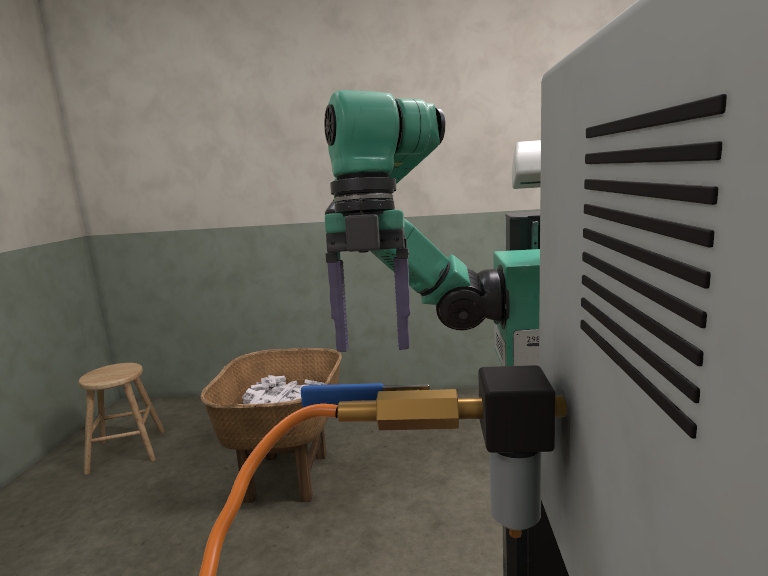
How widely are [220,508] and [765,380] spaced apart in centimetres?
235.0

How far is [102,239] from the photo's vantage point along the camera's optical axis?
305.2 cm

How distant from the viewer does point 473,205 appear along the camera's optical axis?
284.1 cm

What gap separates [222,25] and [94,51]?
2.511ft

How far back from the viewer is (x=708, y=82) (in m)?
0.14

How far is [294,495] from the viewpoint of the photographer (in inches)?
85.76

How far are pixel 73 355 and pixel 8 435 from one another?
0.57 metres

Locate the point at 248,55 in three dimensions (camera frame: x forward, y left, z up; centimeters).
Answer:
(273.9, 75.4, 129.5)

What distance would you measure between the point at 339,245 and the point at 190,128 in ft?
8.94

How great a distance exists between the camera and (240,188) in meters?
2.92

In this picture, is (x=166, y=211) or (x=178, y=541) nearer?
(x=178, y=541)

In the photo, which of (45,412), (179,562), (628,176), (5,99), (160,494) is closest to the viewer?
(628,176)

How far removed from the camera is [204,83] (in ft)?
9.16

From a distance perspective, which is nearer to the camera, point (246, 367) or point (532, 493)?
point (532, 493)

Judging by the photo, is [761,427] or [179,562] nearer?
[761,427]

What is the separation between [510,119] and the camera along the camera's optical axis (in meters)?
2.72

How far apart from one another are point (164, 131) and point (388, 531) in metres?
2.46

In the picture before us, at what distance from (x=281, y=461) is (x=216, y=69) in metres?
2.16

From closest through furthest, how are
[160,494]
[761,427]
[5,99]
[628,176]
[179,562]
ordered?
[761,427] < [628,176] < [179,562] < [160,494] < [5,99]

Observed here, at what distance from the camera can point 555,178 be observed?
298 millimetres

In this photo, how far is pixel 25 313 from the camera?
100.99 inches

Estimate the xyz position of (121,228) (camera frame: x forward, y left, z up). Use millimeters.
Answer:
(3028, 1616, 366)

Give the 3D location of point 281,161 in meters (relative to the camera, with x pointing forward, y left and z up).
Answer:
(2.862, 0.596, 0.736)
